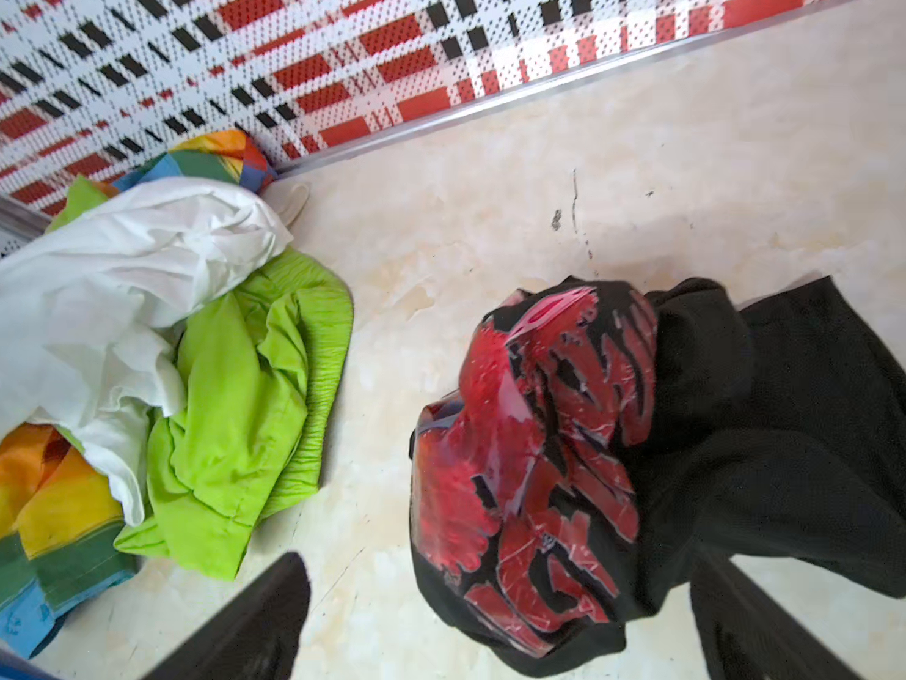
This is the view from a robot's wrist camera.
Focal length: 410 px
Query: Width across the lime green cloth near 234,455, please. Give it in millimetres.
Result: Something like 111 millimetres.
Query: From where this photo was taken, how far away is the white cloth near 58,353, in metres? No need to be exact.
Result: Maybe 0.29 metres.
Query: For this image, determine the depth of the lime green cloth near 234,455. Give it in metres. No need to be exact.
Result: 0.31 metres from the camera.
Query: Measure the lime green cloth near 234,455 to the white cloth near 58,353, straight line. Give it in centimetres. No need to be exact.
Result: Somewhere around 13 centimetres.
